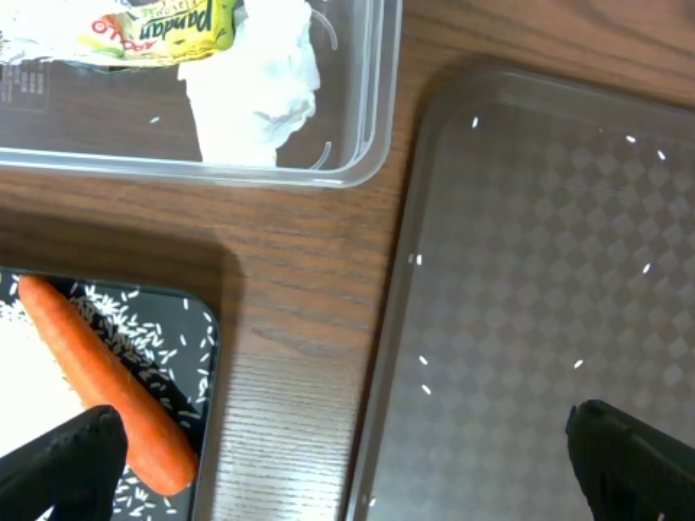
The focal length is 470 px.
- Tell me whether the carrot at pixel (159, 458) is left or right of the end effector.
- Left.
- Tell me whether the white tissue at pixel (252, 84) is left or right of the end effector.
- Left.
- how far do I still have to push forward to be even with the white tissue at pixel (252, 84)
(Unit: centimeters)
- 19.1 centimeters.
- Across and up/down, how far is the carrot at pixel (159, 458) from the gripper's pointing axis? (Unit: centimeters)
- Left 9.8 centimeters, then down 12.9 centimeters.
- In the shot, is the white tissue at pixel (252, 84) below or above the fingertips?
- Above.
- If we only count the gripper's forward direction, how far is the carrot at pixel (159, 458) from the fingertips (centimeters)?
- 10.4 centimeters.
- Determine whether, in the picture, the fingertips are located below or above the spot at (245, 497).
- Above.
